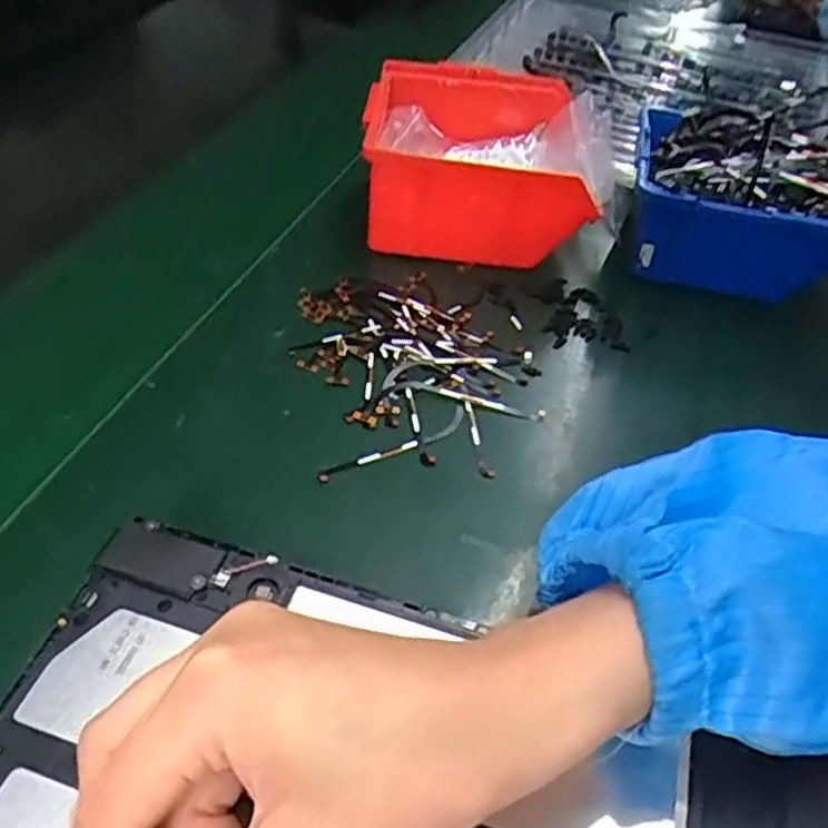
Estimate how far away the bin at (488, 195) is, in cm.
46.4
